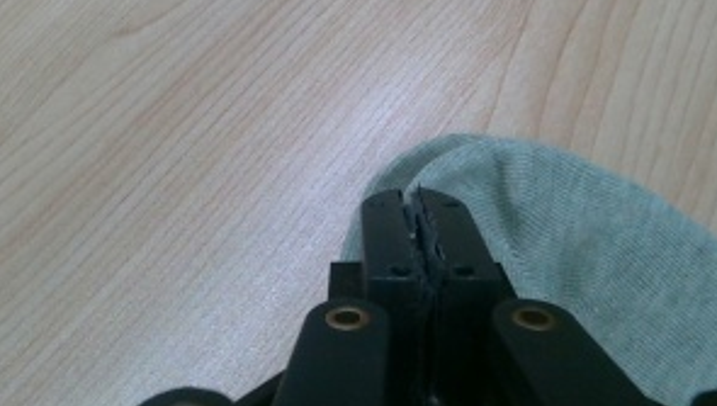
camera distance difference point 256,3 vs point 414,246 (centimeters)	7.2
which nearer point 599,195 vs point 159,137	point 599,195
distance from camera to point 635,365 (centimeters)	10.4
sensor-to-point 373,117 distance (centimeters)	14.8
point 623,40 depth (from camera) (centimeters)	16.1
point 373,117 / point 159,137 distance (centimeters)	5.9
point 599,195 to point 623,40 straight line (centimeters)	7.3
